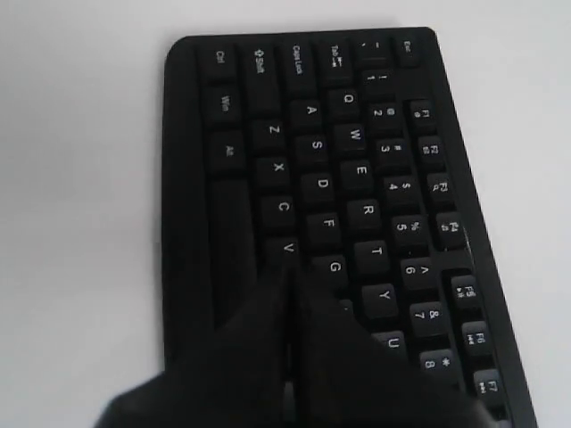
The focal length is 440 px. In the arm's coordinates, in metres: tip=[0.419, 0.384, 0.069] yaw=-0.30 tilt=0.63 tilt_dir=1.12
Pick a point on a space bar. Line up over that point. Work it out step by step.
Space bar: at (229, 241)
Where the gripper would land: (264, 317)
Gap right in the image ~ -0.018 m
Gap up in the image ~ 0.031 m
Image right, in the arm's axes = (cos(yaw), sin(yaw)) = (cos(-0.30), sin(-0.30)) = (0.955, -0.296)
Image up, in the arm's axes = (-sin(yaw), cos(yaw)) = (0.296, 0.955)
Move = gap right * image right + gap up * image up = -0.018 * (0.955, -0.296) + 0.031 * (0.296, 0.955) = (-0.008, 0.035) m
Target = tip + move = (0.419, 0.384) + (-0.008, 0.035) = (0.411, 0.419) m
Length of the move = sqrt((-0.008)**2 + 0.035**2) = 0.036 m
Lined up before the move (within 0.02 m)? 0.036 >= 0.02, so no
